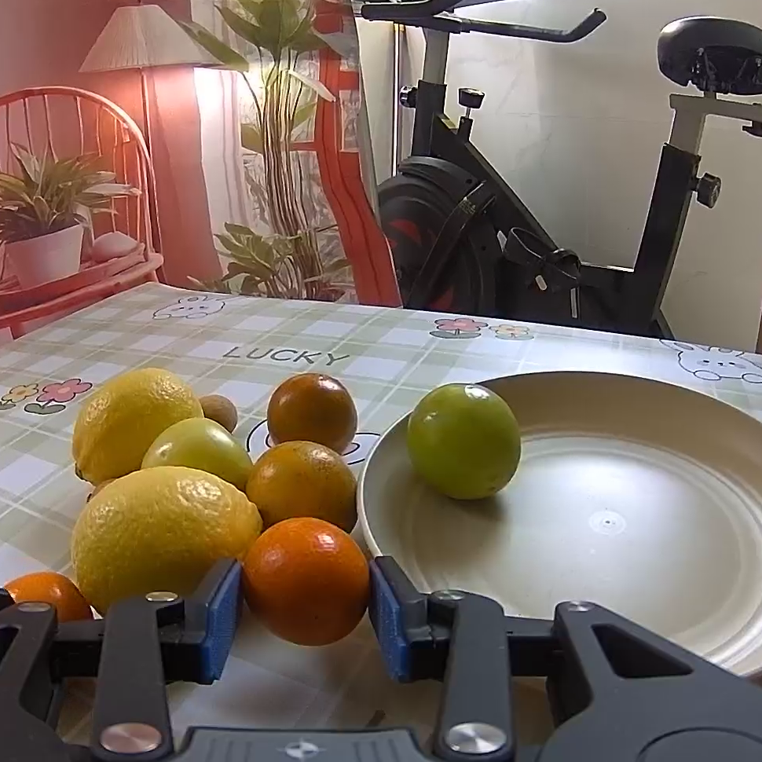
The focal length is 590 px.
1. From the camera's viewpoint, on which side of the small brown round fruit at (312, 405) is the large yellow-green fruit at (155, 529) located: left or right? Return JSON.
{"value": "left"}
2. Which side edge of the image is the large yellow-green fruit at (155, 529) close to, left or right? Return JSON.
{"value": "left"}
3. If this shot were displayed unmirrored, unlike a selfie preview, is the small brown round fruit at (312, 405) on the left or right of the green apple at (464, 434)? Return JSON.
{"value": "left"}
